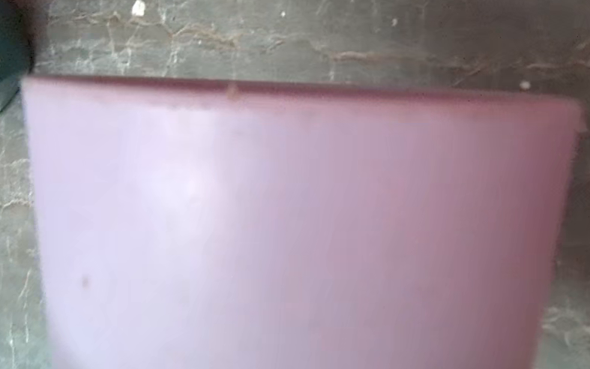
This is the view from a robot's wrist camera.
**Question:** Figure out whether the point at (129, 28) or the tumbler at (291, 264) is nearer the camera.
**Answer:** the tumbler at (291, 264)

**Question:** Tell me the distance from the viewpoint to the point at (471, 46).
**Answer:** about 7.6 in

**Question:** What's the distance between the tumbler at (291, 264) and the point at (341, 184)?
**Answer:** about 0.4 in

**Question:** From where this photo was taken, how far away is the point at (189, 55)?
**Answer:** about 8.7 in

